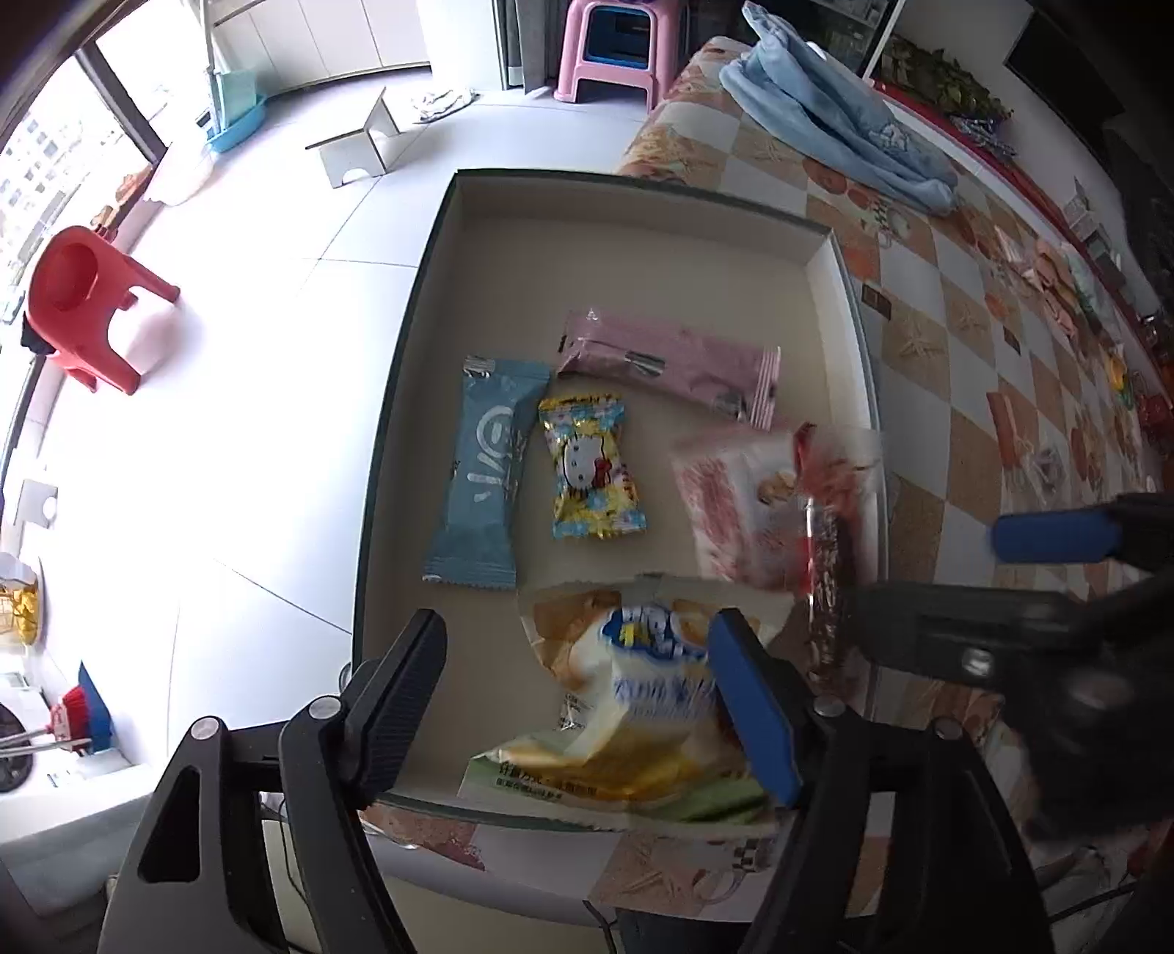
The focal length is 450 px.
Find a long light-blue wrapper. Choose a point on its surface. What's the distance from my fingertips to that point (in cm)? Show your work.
Where the fingertips would meet: pixel (576, 618), depth ≈ 13.1 cm
Long light-blue wrapper: pixel (481, 478), depth ≈ 17.6 cm
Ahead = object depth - fingertip depth = 17.6 - 13.1 = 4.5 cm
Right of the fingertips ≈ -3.8 cm
Down from the fingertips ≈ -4.4 cm
Distance = √(ahead² + right² + down²) = √(4.5² + (-3.8)² + (-4.4)²) = 7.4 cm
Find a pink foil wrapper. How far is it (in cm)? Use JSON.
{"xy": [668, 360], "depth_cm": 19.7}
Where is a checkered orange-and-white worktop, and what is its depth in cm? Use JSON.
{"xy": [954, 412], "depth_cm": 21.6}
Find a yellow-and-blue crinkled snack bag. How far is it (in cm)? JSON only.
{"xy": [632, 705], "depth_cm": 11.8}
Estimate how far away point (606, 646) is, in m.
0.132
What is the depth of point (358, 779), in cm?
5.8
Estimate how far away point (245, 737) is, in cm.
6.1
